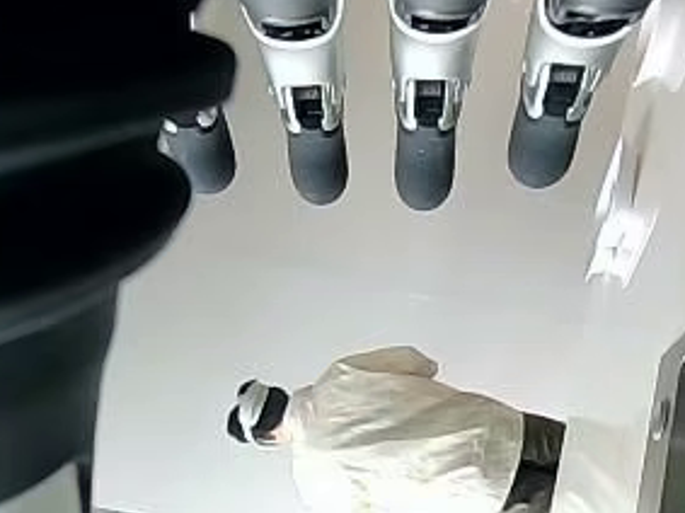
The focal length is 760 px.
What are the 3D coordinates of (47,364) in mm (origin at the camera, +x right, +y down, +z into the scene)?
(-23, 9, 60)

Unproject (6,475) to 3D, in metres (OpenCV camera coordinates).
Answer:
(-0.027, 0.018, 0.060)

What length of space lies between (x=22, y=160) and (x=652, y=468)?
0.669 m

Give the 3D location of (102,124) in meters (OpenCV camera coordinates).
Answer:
(-0.018, -0.010, 0.057)

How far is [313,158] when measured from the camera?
0.203 meters

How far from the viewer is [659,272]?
821mm

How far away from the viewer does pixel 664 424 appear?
623mm

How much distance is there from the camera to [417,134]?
0.574 ft

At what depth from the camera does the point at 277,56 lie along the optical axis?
0.164 m

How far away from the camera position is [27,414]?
60 millimetres

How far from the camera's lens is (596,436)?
0.967 metres

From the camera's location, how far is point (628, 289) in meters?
0.985

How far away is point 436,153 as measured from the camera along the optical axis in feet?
0.588
